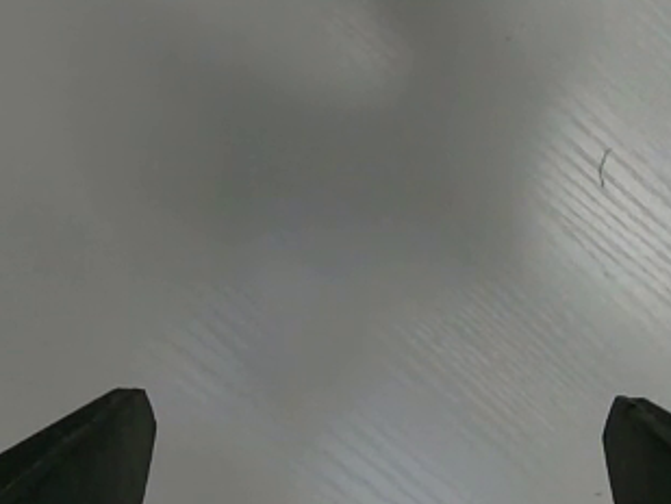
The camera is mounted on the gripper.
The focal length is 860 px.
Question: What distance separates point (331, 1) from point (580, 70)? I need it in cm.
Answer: About 7.5 centimeters, straight-line.

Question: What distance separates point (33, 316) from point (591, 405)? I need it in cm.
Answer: About 18.5 centimeters, straight-line.

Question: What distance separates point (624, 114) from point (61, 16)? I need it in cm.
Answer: About 16.8 centimeters, straight-line.

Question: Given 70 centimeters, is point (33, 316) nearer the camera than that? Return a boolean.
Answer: True

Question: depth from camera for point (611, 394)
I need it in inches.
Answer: 10.6 inches from the camera.

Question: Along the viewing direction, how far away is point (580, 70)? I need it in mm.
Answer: Somewhere near 246 millimeters.

